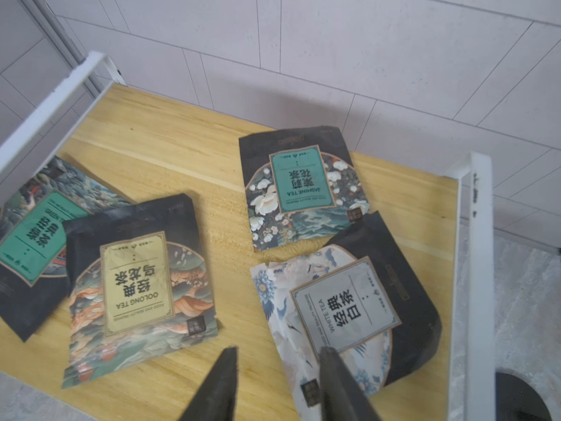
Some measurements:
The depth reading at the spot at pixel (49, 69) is 0.53 meters.
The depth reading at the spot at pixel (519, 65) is 0.30 meters.
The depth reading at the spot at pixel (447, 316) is 0.13 meters.
